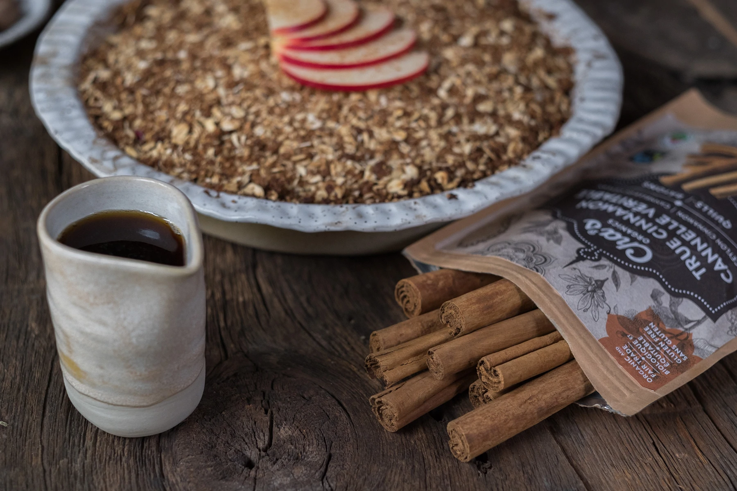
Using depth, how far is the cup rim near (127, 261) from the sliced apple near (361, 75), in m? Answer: Roughly 0.204 m
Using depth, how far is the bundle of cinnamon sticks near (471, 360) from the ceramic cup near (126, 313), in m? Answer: Roughly 0.152 m
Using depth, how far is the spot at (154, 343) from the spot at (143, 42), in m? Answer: Roughly 0.244 m
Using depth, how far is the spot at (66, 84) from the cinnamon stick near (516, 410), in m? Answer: Roughly 0.296 m
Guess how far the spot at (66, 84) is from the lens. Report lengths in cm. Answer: Roughly 53.6 cm
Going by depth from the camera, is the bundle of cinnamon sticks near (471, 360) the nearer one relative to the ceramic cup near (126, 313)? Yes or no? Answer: No
